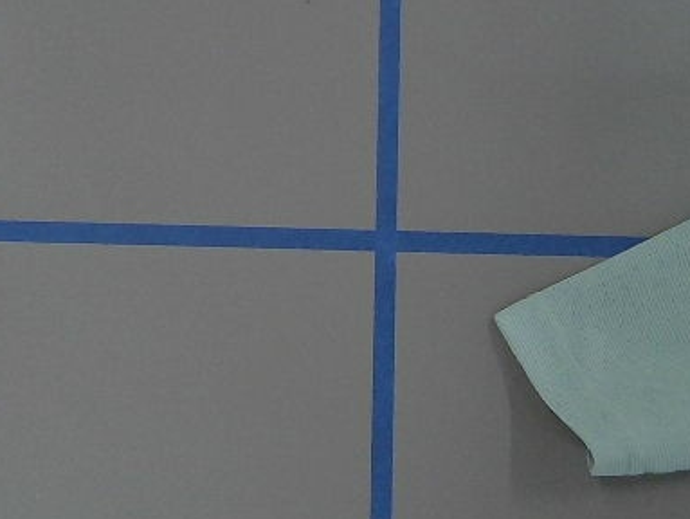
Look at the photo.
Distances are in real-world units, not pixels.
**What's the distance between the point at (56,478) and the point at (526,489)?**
8.5 in

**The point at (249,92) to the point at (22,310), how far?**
5.8 in

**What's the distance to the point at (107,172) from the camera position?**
15.2 in

